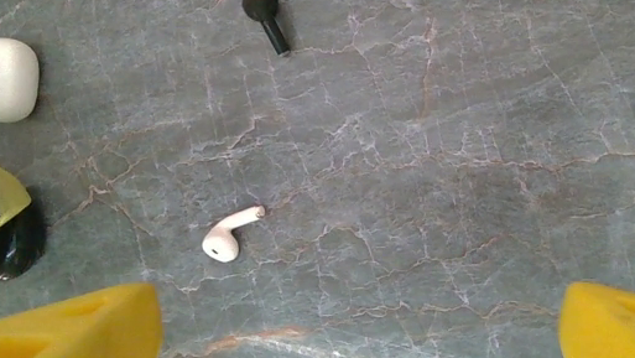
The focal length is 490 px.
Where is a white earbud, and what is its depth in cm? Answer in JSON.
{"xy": [220, 242], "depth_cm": 21.7}
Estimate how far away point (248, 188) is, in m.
0.223
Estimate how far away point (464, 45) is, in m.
0.190
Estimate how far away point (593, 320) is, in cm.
8.1
